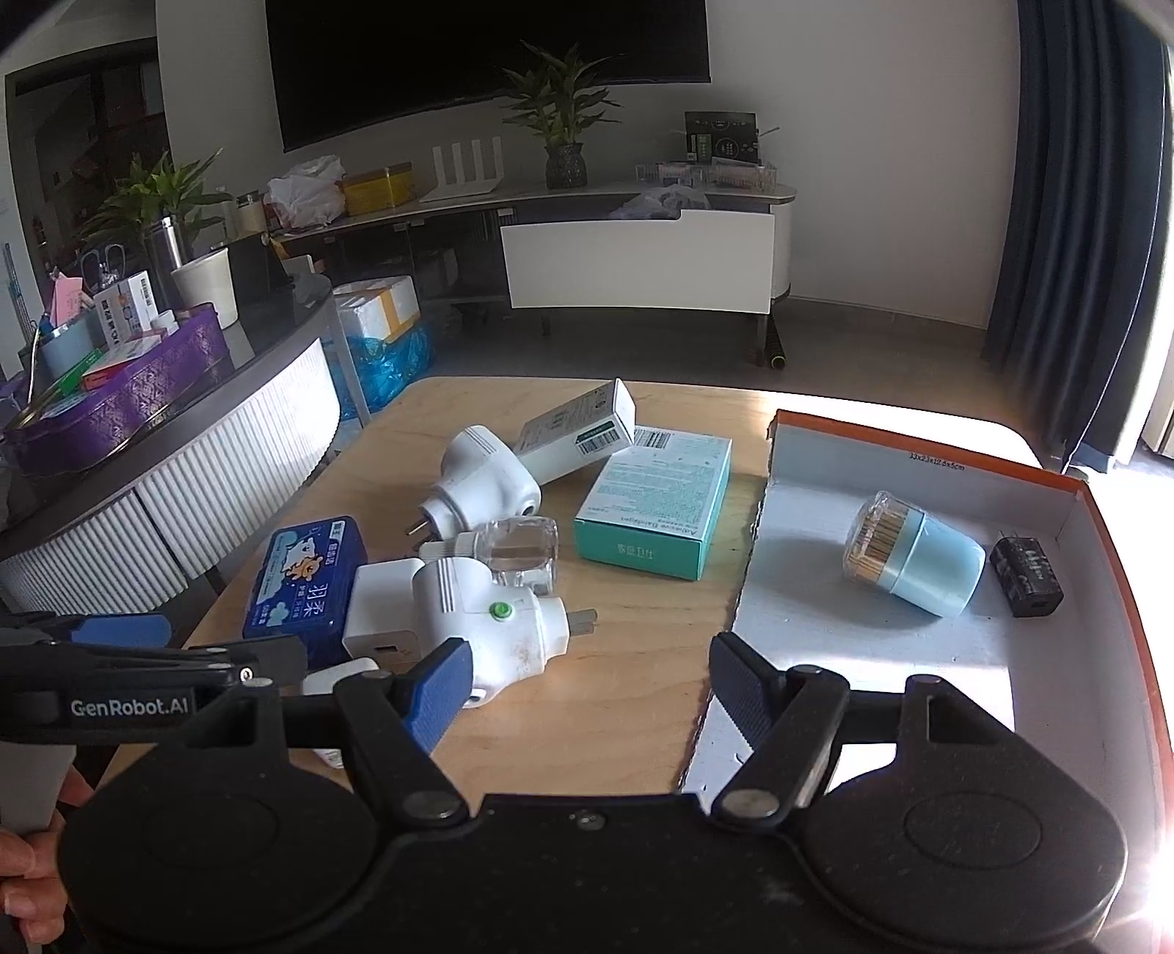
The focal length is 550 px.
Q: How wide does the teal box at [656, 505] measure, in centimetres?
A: 6.9 cm
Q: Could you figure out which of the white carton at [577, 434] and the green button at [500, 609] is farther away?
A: the white carton
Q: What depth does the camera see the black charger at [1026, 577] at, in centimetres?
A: 22.5 cm
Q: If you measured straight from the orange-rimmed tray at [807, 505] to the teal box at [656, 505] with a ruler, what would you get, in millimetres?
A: 101 mm
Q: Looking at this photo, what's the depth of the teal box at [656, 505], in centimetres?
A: 28.2 cm
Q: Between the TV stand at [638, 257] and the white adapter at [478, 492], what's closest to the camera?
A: the white adapter
